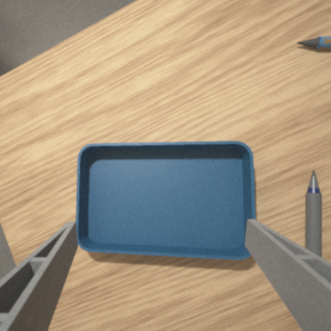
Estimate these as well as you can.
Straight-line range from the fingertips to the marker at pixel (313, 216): 10.8 inches.
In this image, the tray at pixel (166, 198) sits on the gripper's right.
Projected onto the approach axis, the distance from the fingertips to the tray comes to 8.4 inches.
